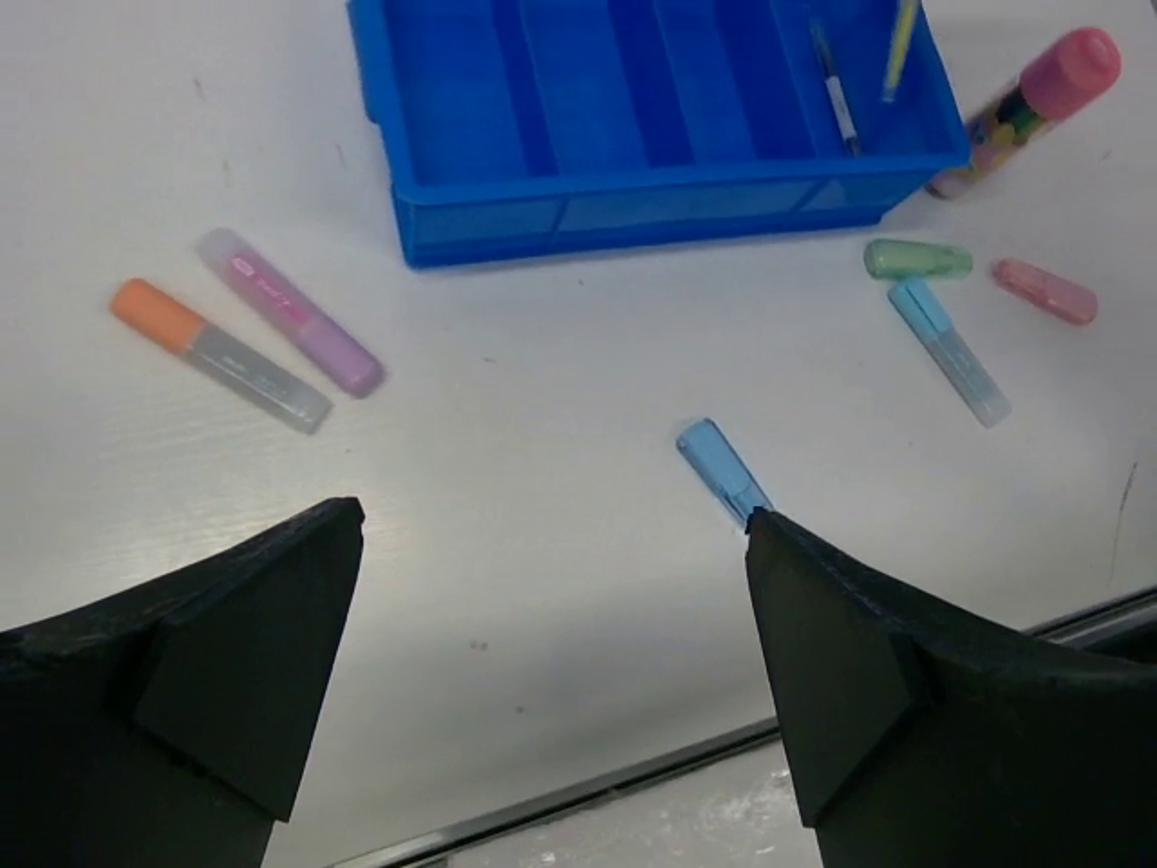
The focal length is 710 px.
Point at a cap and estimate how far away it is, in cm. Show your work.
Location: (1078, 67)
Edges: (1052, 47), (1092, 100)
Apparent size = √((1092 - 1052)² + (100 - 47)²) = 66 px
True size ≈ 4.0 cm
Depth = focal length · true size / apparent size = 710 · 4.0 / 66 = 43.0 cm
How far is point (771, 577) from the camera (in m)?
0.129
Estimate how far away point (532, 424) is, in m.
0.413
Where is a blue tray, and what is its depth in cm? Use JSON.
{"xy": [548, 125], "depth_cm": 40.0}
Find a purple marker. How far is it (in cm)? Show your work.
Location: (246, 272)
Edges: (204, 236), (375, 387)
Apparent size = √((375 - 204)² + (387 - 236)²) = 228 px
True size ≈ 12.2 cm
Depth = focal length · true size / apparent size = 710 · 12.2 / 228 = 38.0 cm
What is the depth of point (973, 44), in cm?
56.6
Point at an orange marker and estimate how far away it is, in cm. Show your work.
Location: (141, 306)
Edges: (118, 291), (322, 420)
Apparent size = √((322 - 118)² + (420 - 291)²) = 241 px
True size ≈ 11.9 cm
Depth = focal length · true size / apparent size = 710 · 11.9 / 241 = 35.1 cm
